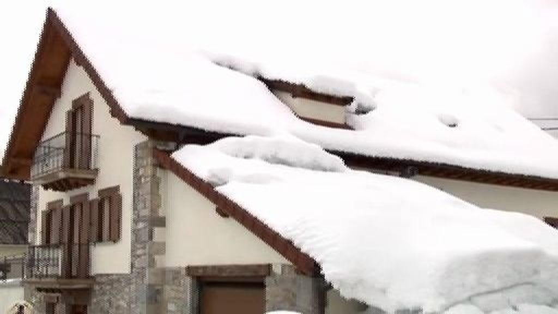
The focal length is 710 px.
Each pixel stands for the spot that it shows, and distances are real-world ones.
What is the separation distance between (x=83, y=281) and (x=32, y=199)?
5.72 metres

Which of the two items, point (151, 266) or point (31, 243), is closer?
point (151, 266)

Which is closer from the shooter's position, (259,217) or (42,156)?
(259,217)

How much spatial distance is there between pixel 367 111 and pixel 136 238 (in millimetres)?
7909

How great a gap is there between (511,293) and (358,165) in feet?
24.6

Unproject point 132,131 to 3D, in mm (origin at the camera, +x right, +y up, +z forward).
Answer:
(-2889, 511, 14055)

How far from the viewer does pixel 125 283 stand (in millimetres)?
13547

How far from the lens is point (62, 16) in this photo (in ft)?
53.4

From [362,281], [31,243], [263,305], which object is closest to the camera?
[362,281]

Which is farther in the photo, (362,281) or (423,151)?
(423,151)

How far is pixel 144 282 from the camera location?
1282 centimetres

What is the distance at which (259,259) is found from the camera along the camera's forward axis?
10.2 metres

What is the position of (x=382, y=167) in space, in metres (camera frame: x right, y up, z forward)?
(2.36, -0.24, 16.25)

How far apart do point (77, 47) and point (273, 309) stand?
846cm

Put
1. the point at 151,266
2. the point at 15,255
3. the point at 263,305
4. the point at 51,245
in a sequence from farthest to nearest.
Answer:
the point at 15,255 > the point at 51,245 > the point at 151,266 > the point at 263,305

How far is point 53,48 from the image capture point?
1730cm

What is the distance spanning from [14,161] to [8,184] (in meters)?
19.8

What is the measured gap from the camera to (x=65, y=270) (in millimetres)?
15516

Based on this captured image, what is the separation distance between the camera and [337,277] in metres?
8.38

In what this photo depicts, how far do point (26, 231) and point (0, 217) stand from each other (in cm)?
154

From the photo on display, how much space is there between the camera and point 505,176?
1772 cm

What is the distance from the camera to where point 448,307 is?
312 inches

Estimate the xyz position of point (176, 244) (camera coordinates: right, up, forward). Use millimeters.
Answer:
(-1792, -1534, 12484)
